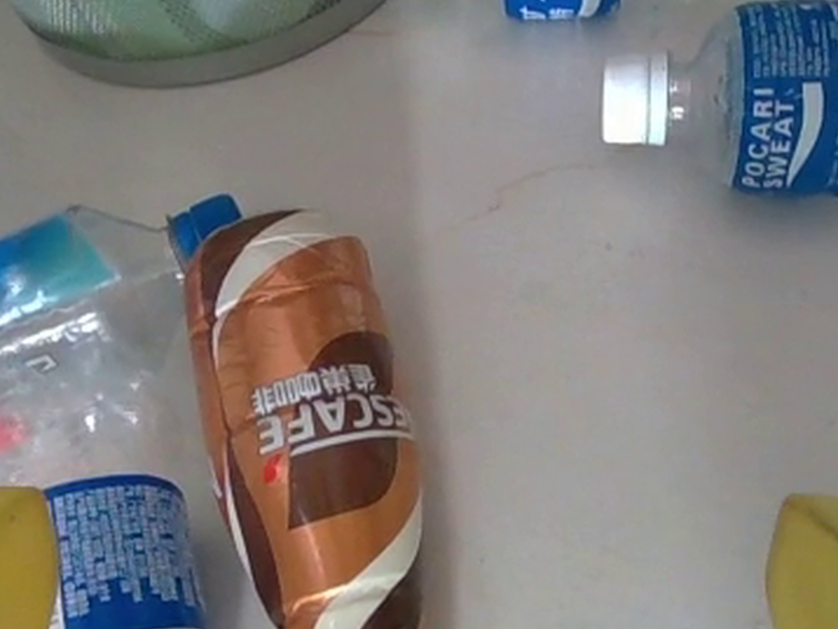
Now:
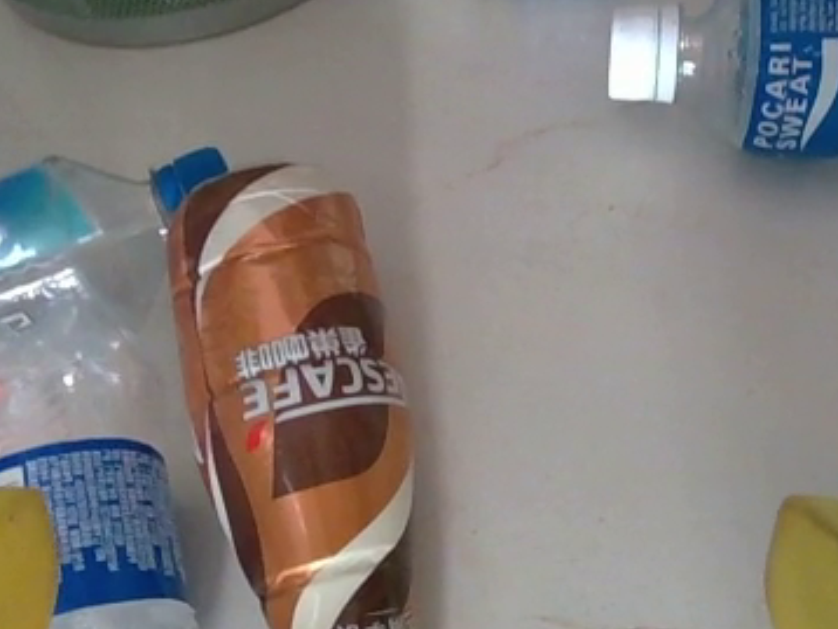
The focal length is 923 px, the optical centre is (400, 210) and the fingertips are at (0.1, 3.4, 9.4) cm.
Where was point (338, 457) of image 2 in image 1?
[350, 489]
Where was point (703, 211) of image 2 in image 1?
[696, 248]
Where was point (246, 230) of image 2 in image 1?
[260, 273]
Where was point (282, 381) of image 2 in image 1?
[296, 416]
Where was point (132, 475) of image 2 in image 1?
[153, 510]
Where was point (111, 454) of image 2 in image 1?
[133, 490]
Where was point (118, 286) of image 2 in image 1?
[137, 329]
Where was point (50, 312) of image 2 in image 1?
[73, 354]
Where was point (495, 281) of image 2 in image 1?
[497, 319]
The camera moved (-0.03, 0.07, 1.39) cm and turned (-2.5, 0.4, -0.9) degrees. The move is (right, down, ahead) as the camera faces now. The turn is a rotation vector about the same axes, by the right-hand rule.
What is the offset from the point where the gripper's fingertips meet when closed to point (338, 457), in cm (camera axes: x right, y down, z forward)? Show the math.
Match in image 1: (350, 489)
Lens distortion: small, but there's too little parallax to triangulate reliably
Estimated depth: about 21.9 cm
Right of the camera = (x - centre x) * depth / focal length = (338 - 400) * 21.9 / 923 = -1.5 cm
Down from the camera = (y - centre y) * depth / focal length = (457 - 210) * 21.9 / 923 = 5.9 cm
Offset = (right, down, depth) - fingertips = (-1.5, 5.9, 21.9) - (0.1, 3.4, 9.4) = (-1.6, 2.5, 12.5) cm
Would closing now pinch that exact spot? no
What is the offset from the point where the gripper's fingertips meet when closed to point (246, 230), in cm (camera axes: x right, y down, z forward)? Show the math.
Match in image 1: (260, 273)
Lens distortion: small
With the camera's turn undone = (260, 273) rotated by (2.5, -0.4, 0.9) degrees = (253, 230)
Shift in x = 253 - 246 = 7 px, too small to triangulate
Estimated depth: about 24.4 cm
Right of the camera = (x - centre x) * depth / focal length = (246 - 400) * 24.4 / 923 = -4.1 cm
Down from the camera = (y - centre y) * depth / focal length = (230 - 210) * 24.4 / 923 = 0.5 cm
Offset = (right, down, depth) - fingertips = (-4.1, 0.5, 24.4) - (0.1, 3.4, 9.4) = (-4.2, -2.9, 15.0) cm
Would closing now pinch that exact spot? no
